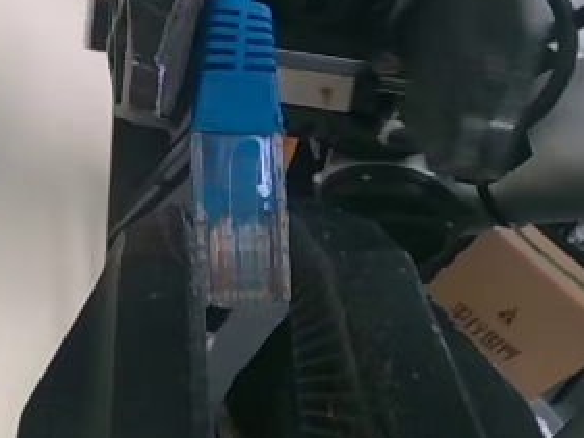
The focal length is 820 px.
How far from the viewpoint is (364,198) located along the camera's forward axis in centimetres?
29.2

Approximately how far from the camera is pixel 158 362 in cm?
6.8

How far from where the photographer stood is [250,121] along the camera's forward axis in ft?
0.333

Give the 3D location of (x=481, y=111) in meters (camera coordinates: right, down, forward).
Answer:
(0.026, -0.016, 0.120)

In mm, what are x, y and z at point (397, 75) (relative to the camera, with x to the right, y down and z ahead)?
(20, -28, 164)

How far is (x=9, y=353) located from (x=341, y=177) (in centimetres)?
13.5

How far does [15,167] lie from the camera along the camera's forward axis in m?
0.362

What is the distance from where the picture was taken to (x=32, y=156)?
37.7cm

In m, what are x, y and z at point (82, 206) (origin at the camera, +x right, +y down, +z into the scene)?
(-0.100, -0.006, 0.383)

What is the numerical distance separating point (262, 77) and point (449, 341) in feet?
0.155

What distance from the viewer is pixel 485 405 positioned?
0.219ft

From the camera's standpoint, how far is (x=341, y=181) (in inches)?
11.41

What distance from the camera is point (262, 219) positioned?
9.4 cm

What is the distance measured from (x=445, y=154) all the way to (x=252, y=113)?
0.037 m

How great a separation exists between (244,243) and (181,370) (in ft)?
0.086

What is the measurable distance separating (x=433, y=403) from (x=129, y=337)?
0.99 inches

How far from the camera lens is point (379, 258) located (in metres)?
0.081
